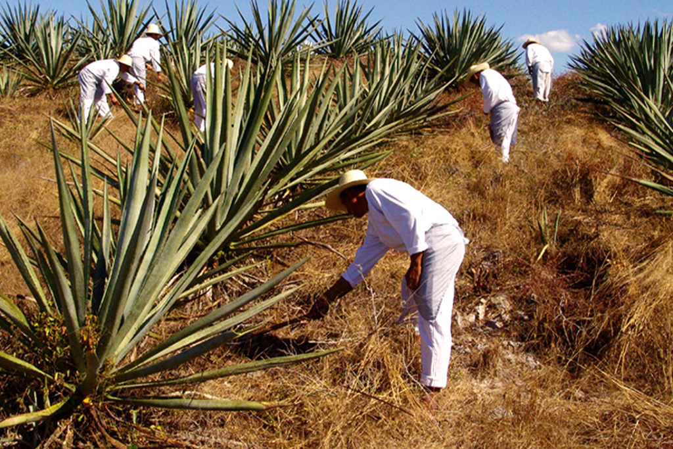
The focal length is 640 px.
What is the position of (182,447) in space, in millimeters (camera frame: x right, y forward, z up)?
(-714, 2957, -1032)

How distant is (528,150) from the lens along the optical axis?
8.07 meters

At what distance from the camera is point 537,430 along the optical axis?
134 inches

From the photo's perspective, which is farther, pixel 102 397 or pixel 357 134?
pixel 357 134

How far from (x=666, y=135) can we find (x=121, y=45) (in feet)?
30.7

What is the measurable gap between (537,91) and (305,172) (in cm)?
647

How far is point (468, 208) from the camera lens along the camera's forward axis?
21.2 feet

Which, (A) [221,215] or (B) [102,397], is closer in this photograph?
(B) [102,397]

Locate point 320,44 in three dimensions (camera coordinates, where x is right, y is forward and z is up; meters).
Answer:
(-0.27, 10.57, 2.98)

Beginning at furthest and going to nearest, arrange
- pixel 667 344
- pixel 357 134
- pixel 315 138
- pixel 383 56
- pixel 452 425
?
1. pixel 383 56
2. pixel 357 134
3. pixel 315 138
4. pixel 667 344
5. pixel 452 425

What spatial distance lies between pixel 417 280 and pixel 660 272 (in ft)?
7.66

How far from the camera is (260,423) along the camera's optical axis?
3.41 meters

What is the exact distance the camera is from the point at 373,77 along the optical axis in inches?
296

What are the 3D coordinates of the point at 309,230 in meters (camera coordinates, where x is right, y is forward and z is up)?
(-0.24, 5.87, -0.05)

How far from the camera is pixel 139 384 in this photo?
2.83 metres

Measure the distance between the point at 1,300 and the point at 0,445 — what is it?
0.61m

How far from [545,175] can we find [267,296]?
3787mm

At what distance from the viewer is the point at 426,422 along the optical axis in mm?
3486

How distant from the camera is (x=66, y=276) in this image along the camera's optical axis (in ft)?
12.0

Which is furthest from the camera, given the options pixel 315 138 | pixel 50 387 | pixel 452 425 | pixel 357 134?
pixel 357 134

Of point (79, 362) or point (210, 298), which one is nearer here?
point (79, 362)

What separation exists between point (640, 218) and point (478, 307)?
1978 millimetres

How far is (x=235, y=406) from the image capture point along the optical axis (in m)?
2.64
